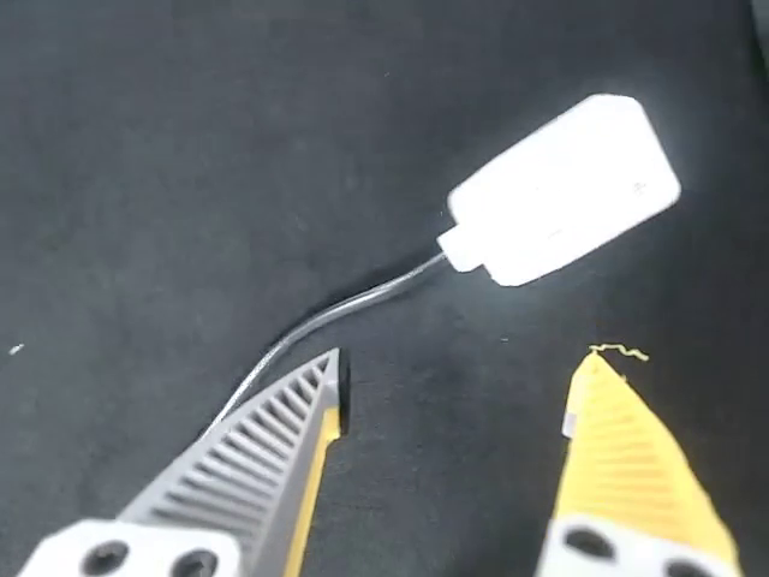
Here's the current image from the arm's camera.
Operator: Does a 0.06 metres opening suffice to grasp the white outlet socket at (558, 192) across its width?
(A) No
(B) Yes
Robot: B
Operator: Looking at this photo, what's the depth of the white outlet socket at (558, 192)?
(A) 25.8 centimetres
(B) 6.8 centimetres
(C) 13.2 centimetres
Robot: C
